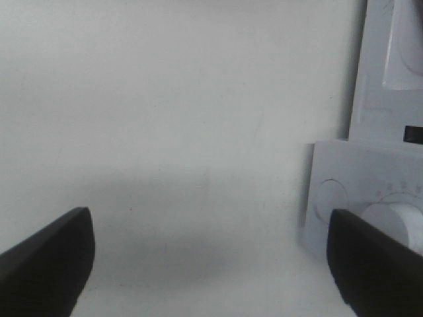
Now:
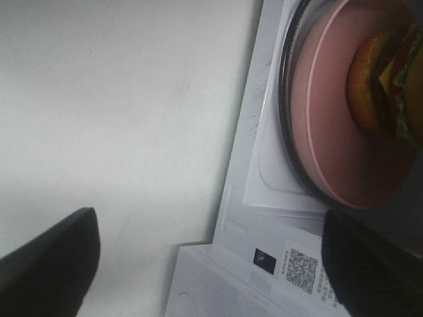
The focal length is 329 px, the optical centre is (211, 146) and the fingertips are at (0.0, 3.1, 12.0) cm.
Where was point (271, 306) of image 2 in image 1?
out of view
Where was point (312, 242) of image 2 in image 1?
out of view
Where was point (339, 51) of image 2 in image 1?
out of view
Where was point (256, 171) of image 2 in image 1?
[396, 54]
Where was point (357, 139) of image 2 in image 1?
out of view
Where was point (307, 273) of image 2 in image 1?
out of view
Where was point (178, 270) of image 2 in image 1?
[315, 164]
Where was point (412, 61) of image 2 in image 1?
out of view
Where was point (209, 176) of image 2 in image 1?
[337, 75]
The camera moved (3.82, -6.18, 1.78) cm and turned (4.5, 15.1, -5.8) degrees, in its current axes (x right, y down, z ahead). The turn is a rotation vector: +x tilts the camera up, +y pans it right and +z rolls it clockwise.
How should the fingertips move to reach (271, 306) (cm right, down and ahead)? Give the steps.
Same point in image 1: out of view, so can't triangulate
Estimated depth ≈ 19.9 cm
Right of the camera ≈ 3.5 cm
Down from the camera ≈ 9.6 cm
From the fingertips = (right, down, depth) − fingertips = (3.5, 9.6, 19.9) − (0.0, 3.1, 12.0) = (3.5, 6.5, 7.9) cm
Between the fingers? no
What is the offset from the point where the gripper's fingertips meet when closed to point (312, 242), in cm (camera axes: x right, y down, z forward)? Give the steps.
Same point in image 1: out of view, so can't triangulate
Estimated depth ≈ 18.7 cm
Right of the camera ≈ 5.6 cm
Down from the camera ≈ 5.4 cm
From the fingertips = (right, down, depth) − fingertips = (5.6, 5.4, 18.7) − (0.0, 3.1, 12.0) = (5.6, 2.3, 6.7) cm
Between the fingers? no
